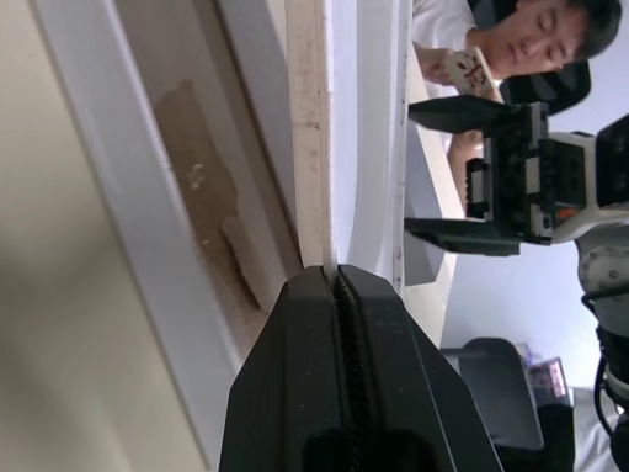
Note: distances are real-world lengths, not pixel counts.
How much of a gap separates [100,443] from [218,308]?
1.94 inches

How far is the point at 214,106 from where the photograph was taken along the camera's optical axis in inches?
8.01

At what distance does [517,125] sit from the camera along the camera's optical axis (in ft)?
0.927

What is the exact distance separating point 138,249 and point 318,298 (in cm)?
8.5

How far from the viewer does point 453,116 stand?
296 millimetres

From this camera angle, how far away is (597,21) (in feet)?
3.836

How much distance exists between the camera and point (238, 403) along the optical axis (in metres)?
0.063

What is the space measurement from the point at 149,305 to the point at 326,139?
89 millimetres

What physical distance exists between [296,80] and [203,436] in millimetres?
118

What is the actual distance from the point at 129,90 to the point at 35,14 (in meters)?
0.033

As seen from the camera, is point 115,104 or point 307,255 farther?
point 115,104

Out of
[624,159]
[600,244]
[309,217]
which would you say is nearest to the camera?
[309,217]

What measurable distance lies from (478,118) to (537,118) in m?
0.034

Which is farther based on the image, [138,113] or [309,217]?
[138,113]

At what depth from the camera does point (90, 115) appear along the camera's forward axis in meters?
0.137

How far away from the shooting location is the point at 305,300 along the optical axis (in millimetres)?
78

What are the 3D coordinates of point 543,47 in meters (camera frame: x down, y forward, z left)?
(-0.470, 1.231, -0.569)

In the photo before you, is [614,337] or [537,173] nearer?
[537,173]

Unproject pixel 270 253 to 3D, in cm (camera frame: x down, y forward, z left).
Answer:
(0.8, 21.1, 1.9)

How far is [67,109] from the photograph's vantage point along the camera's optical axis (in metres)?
0.135

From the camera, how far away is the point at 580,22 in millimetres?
1183

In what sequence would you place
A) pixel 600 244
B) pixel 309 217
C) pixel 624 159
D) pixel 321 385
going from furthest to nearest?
pixel 600 244
pixel 624 159
pixel 309 217
pixel 321 385

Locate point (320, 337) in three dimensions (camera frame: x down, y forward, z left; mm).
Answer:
(14, 69, -1)
